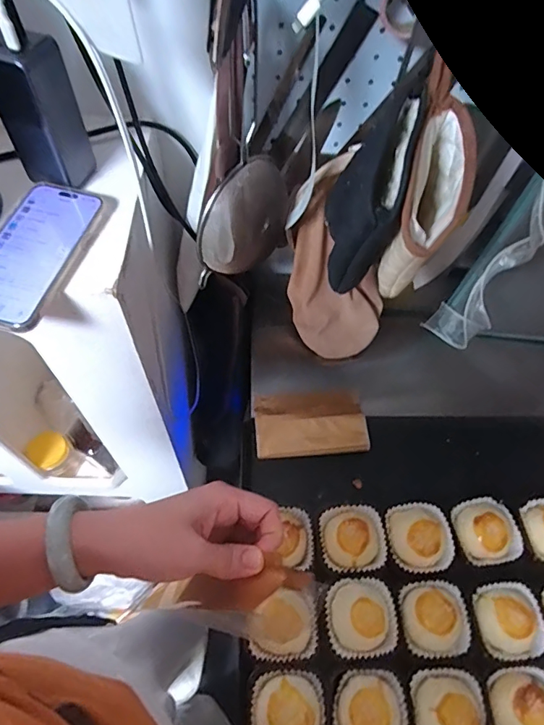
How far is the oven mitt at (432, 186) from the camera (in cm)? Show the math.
Edges: (458, 101), (393, 298)
Real span ≈ 19.7 cm
Apparent span = √((458 − 393)² + (298 − 101)²) = 207 px
Focal length ≈ 480 px
Depth = focal length × real span ÷ apparent span = 480 × 19.7 ÷ 207 = 45.7 cm
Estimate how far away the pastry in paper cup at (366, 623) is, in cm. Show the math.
Edges: (361, 577), (361, 659)
Real span ≈ 7.9 cm
Apparent span = 659 − 577 = 82 px
Depth = focal length × real span ÷ apparent span = 480 × 7.9 ÷ 82 = 46.2 cm
